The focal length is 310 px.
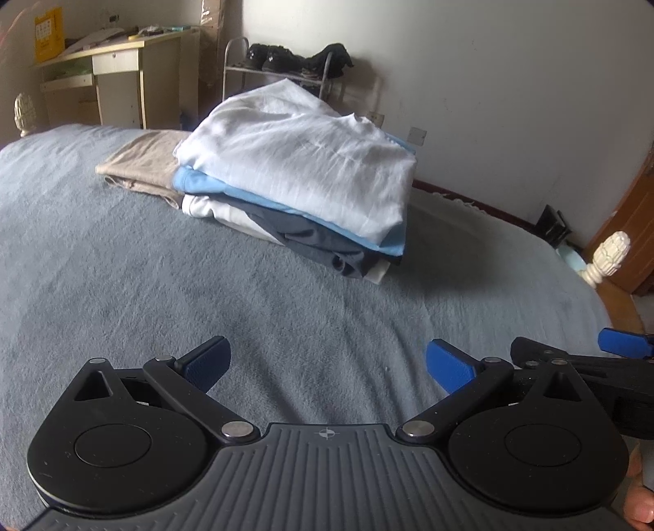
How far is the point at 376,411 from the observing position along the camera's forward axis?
0.928ft

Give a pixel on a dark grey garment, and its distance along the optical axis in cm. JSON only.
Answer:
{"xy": [318, 236], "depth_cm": 31.4}

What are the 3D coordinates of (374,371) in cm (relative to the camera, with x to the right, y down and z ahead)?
(4.9, 11.1, 31.1)

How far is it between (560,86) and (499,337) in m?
1.450

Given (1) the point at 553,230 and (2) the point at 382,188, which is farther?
(1) the point at 553,230

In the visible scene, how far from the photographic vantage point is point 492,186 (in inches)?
56.93

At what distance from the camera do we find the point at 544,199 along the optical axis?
55.05 inches

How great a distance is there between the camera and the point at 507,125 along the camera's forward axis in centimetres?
119.7

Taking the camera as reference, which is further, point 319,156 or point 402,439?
point 319,156

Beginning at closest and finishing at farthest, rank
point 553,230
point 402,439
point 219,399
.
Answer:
1. point 402,439
2. point 219,399
3. point 553,230

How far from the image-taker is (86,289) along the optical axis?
286 millimetres

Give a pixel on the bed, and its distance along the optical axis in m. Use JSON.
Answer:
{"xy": [123, 265], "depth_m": 0.321}

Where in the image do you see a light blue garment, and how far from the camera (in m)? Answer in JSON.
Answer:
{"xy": [392, 245], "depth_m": 0.320}

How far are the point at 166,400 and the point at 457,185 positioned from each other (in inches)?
66.05

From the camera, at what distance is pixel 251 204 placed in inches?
12.95

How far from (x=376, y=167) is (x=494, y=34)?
4.098ft

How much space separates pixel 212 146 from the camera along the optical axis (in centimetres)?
31.0

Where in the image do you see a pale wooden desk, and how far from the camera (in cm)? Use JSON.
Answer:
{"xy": [118, 81], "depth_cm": 90.2}

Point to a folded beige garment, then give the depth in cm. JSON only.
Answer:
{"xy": [143, 163], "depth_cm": 42.0}

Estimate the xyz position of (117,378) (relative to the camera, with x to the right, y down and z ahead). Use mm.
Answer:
(-64, 34, 73)

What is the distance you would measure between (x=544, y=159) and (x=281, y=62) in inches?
54.42

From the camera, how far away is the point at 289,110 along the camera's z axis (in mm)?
384
